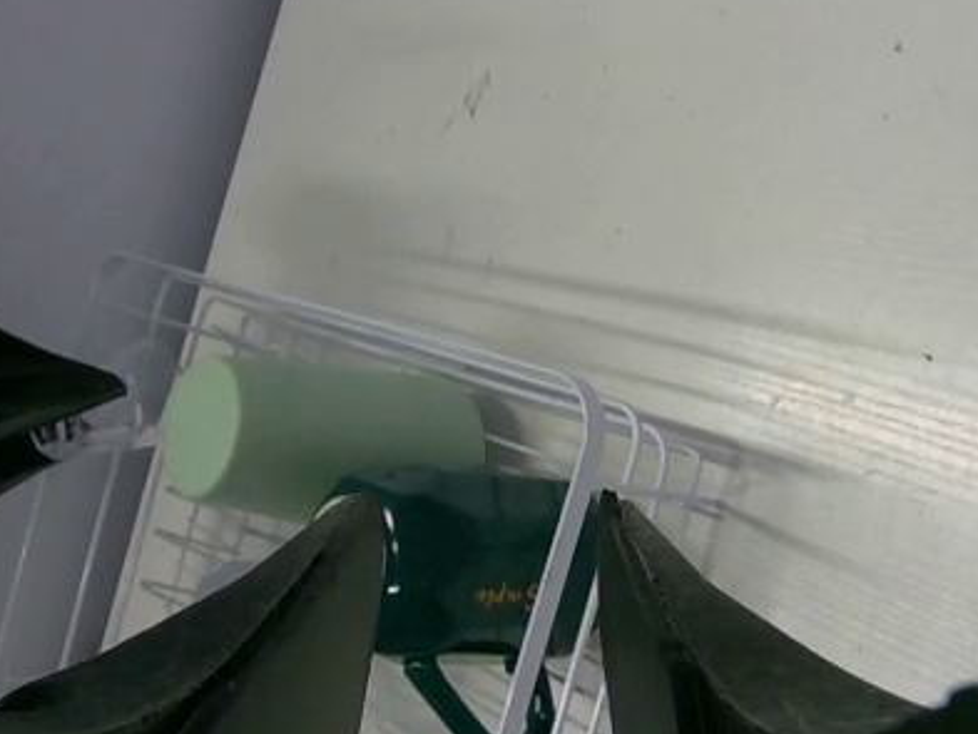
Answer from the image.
**For a person standing where the camera is and facing the same way, which hand, left or right, is nearer to the pale green tumbler?**
left

**After mirroring the image horizontally, which of the two has the larger x coordinate, the teal mug or the pale green tumbler?**
the pale green tumbler

